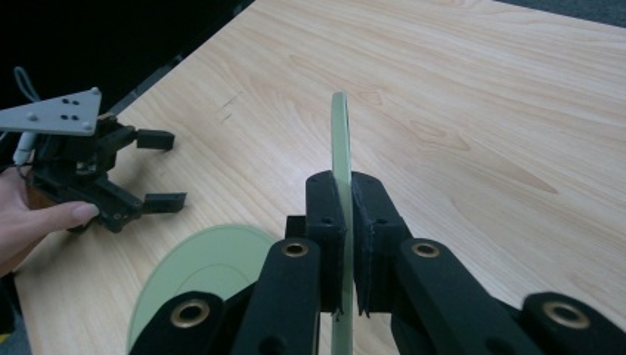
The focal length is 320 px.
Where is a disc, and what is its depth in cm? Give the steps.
Position in the image: (214, 264)
Endpoints: (134, 307), (268, 235)
Apparent size = √((268 − 134)² + (307 − 235)²) = 152 px
True size ≈ 13.9 cm
Depth = focal length × true size / apparent size = 320 × 13.9 / 152 = 29.3 cm
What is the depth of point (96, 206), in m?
0.29
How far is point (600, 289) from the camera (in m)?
0.21
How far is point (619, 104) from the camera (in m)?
0.26
